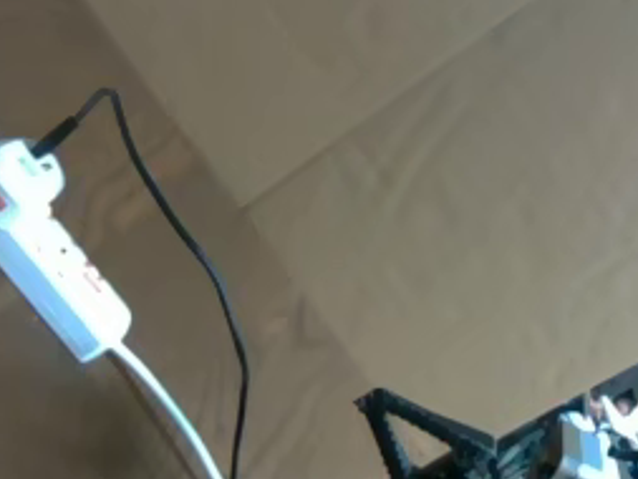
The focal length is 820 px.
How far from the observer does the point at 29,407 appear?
493 mm

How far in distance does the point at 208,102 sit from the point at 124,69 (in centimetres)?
9.9

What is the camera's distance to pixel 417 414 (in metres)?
0.464

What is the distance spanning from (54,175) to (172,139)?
0.378 m

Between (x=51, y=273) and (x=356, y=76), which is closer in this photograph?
(x=51, y=273)

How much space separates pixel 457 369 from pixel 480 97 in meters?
0.325

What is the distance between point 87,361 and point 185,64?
0.478 meters

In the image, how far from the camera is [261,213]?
0.984m

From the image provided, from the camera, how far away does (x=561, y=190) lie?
0.905m

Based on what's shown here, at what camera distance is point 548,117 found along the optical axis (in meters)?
0.887

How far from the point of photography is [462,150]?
36.02 inches

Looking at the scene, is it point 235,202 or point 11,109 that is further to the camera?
point 235,202

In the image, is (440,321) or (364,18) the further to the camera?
(440,321)

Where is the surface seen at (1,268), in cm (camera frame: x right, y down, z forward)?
(-21.1, 2.0, 54.6)

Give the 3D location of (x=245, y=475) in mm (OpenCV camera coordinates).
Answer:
(-59, 190, 651)

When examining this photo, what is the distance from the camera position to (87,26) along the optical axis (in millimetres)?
925

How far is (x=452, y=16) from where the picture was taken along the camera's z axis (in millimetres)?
879

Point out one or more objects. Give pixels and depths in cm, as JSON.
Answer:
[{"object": "cardboard wall", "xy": [581, 64], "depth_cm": 86.6}, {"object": "socket", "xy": [13, 223], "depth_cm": 53.4}]
